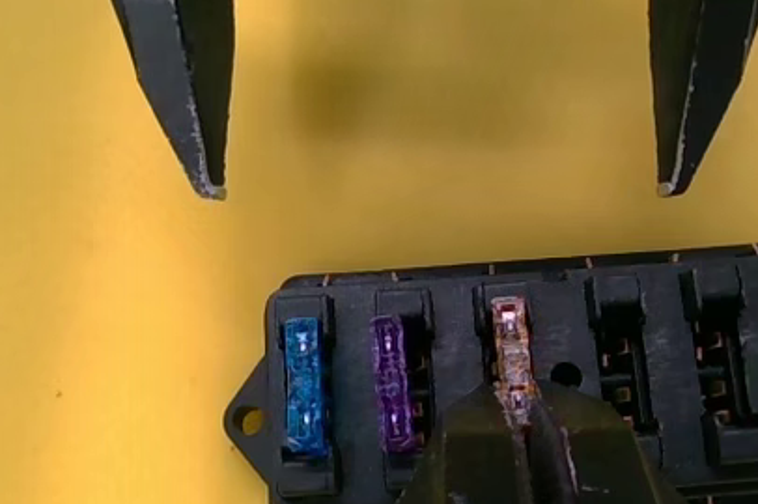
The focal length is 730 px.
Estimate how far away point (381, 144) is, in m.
0.144
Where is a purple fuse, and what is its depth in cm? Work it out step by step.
Position in the image: (396, 417)
Edge pixels: (382, 316), (401, 453)
Apparent size = √((401 − 382)² + (453 − 316)²) = 138 px
Actual size ≈ 2.0 cm
Depth = focal length × actual size / apparent size = 730 × 2.0 / 138 = 10.6 cm
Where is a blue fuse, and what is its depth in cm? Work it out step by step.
Position in the image: (305, 357)
Edge pixels: (304, 318), (307, 454)
Apparent size = √((307 − 304)² + (454 − 318)²) = 136 px
Actual size ≈ 2.0 cm
Depth = focal length × actual size / apparent size = 730 × 2.0 / 136 = 10.7 cm
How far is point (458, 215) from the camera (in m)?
0.141
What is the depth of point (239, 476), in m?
0.126
